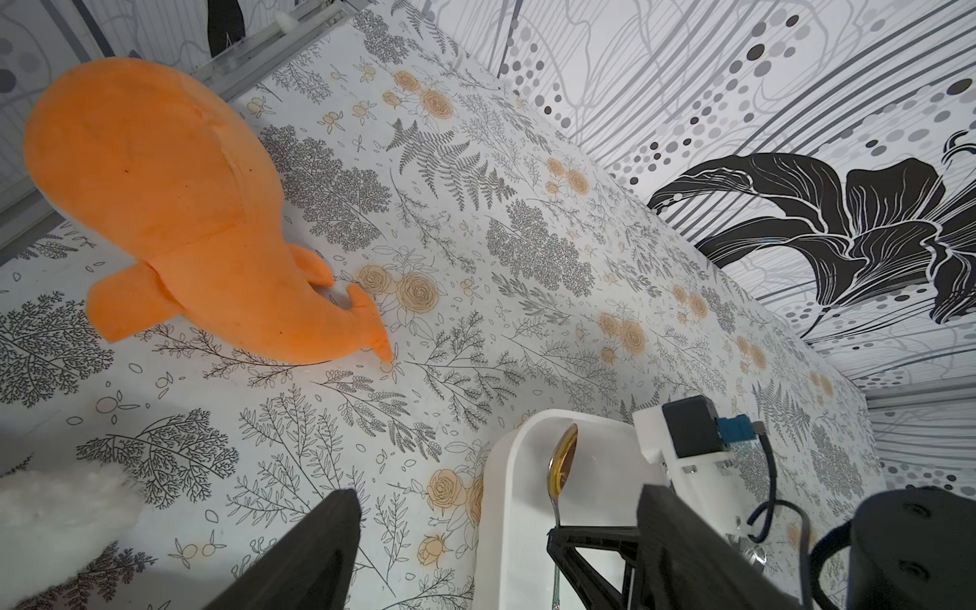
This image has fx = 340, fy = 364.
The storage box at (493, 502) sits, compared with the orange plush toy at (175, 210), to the right in the photo.
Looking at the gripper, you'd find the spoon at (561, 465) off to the right in this shot.
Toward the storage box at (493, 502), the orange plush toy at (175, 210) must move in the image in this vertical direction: down.
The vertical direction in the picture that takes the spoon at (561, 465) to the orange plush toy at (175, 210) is up.
